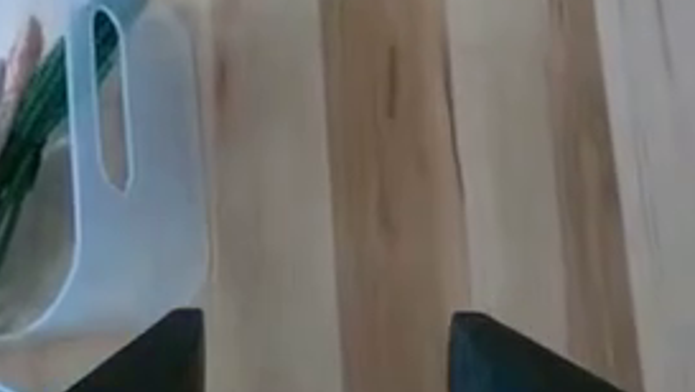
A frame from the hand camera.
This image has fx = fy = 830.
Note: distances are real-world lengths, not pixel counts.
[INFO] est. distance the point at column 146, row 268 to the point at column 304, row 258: 53 millimetres
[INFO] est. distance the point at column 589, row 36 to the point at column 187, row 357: 200 millimetres
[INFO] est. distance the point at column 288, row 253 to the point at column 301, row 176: 27 millimetres
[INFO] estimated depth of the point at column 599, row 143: 250 millimetres
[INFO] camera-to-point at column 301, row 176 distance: 284 millimetres
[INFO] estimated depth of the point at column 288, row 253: 281 millimetres
